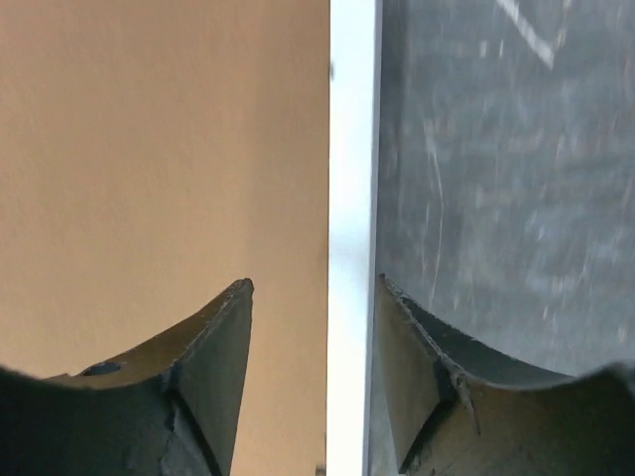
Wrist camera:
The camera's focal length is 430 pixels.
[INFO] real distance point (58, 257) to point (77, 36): 11.4 cm
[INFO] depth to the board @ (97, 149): 21.3 cm
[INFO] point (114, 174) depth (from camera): 21.5 cm
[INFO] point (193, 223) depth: 21.5 cm
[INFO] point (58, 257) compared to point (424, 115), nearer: point (424, 115)
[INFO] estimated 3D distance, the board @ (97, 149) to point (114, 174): 1.5 cm
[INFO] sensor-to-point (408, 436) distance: 9.4 cm
